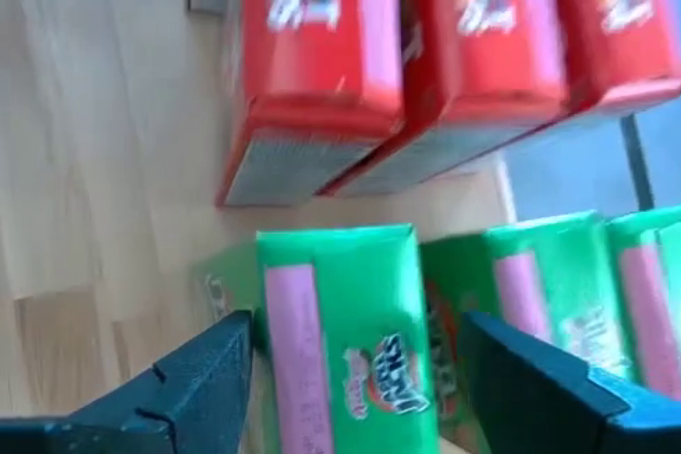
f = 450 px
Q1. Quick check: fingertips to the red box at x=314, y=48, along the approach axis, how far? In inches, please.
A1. 0.9

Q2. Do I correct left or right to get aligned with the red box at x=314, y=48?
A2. left

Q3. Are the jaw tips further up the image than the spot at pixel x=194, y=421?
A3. yes

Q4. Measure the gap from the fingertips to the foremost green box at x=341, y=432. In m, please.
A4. 0.024

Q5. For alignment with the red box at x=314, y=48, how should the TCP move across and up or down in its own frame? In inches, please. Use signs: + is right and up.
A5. [-0.5, 2.5]

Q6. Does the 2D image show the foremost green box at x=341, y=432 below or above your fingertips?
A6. below

